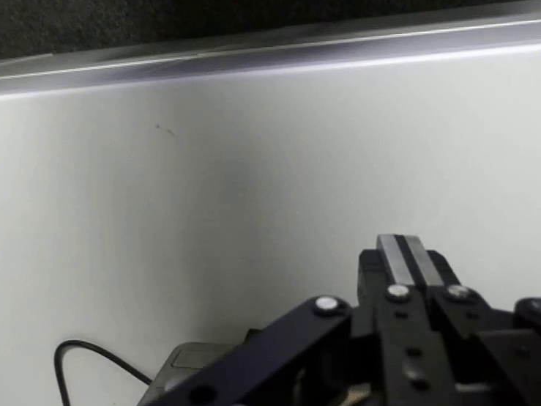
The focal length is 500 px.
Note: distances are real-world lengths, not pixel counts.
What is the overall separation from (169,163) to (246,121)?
8.8 centimetres

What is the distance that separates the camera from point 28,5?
1.438m

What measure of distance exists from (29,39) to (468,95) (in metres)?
1.429

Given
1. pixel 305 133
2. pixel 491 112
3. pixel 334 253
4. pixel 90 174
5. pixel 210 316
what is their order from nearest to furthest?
pixel 491 112 < pixel 305 133 < pixel 334 253 < pixel 90 174 < pixel 210 316

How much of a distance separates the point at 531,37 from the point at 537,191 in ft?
0.393

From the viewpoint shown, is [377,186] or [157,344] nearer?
[377,186]

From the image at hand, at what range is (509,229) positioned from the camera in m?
0.410

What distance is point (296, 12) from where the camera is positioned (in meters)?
1.251

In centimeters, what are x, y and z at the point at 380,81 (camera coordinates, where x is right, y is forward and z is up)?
(8.7, 39.1, 9.5)

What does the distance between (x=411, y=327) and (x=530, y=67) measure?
1.072 feet

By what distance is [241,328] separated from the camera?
20.62 inches

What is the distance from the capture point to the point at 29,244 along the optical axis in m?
0.551

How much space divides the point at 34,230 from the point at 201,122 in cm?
23.4

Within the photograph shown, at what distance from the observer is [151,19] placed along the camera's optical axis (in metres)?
1.358

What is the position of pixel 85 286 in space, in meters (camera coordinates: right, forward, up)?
(-0.199, 0.555, -0.091)

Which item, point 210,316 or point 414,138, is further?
point 210,316

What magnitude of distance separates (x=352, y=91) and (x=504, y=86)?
115 millimetres

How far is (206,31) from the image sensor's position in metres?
1.329

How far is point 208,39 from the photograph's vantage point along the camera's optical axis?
1158mm

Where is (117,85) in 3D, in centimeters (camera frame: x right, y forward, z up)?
(-13.4, 45.4, 10.4)

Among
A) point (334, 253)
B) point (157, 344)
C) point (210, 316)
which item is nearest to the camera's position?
point (334, 253)

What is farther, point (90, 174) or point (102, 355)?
point (102, 355)

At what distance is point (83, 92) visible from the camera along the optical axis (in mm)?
464
